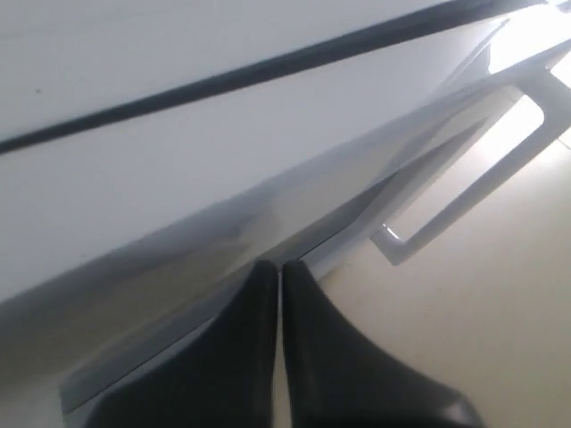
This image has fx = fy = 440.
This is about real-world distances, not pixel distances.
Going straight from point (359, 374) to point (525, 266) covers 0.504 m.
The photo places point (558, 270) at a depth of 0.506 m.
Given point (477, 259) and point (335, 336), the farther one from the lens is point (477, 259).
